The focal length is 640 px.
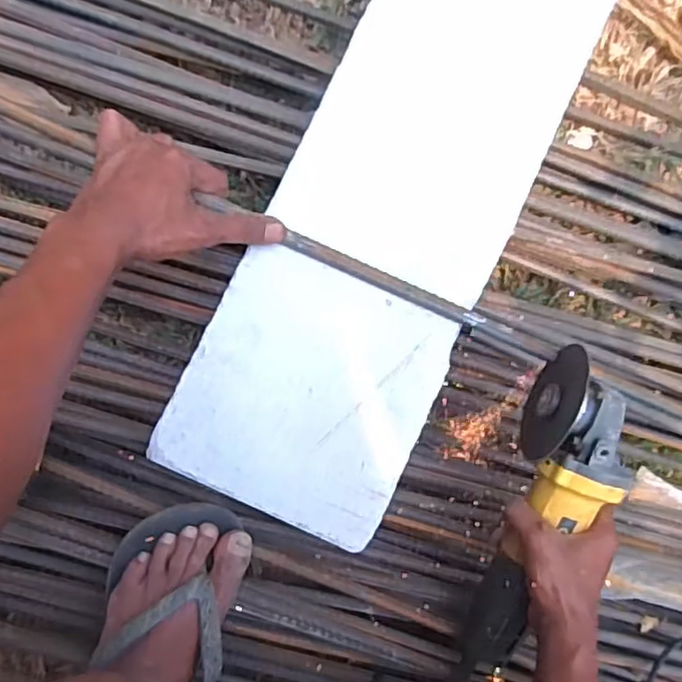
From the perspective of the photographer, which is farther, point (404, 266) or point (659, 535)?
point (659, 535)

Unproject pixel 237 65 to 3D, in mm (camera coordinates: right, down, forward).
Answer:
(-119, -297, 768)

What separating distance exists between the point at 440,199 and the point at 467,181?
1.20 inches

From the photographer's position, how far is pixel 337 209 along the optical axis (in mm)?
592

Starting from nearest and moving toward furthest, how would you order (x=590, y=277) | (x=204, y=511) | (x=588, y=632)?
(x=588, y=632)
(x=204, y=511)
(x=590, y=277)

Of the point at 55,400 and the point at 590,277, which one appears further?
the point at 590,277

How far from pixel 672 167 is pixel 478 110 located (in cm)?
33.1

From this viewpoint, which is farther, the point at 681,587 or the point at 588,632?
the point at 681,587

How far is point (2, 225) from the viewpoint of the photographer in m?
0.64

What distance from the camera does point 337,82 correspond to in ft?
2.00

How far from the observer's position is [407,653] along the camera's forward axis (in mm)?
609

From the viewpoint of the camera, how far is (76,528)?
0.56 meters

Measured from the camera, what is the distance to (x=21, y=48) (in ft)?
2.17

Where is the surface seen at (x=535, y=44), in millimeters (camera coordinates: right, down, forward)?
(178, -265, 651)

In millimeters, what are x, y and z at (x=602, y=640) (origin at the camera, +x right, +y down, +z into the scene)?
(302, 354, 718)

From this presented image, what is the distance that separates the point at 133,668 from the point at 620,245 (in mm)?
714

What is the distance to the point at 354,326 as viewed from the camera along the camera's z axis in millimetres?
557

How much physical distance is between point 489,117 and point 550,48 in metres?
0.09

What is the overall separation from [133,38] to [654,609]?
833mm

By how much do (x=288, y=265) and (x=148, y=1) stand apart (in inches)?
15.34

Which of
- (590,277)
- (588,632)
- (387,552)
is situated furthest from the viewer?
(590,277)

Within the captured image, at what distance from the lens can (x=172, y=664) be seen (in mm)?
505

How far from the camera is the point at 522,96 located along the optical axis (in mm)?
640
